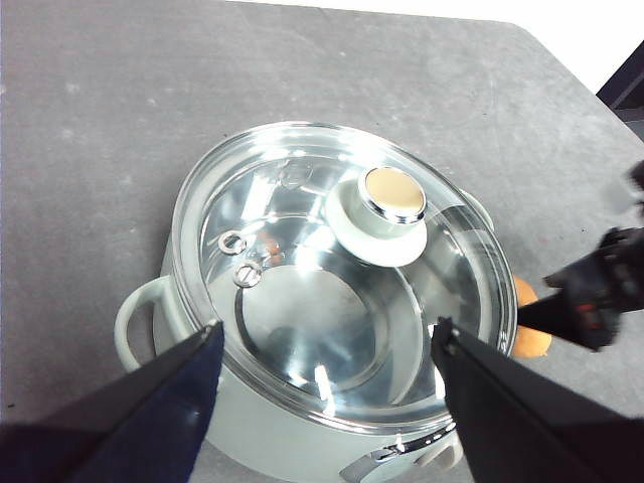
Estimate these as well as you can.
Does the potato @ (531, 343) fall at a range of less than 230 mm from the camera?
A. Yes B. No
B
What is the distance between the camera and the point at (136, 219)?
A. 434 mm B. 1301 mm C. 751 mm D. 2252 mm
A
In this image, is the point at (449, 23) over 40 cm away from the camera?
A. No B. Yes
B
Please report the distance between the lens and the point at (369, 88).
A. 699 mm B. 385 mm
A
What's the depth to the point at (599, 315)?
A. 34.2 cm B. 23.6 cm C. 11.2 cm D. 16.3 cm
A
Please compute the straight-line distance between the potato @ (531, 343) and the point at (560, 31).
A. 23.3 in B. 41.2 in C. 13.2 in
B
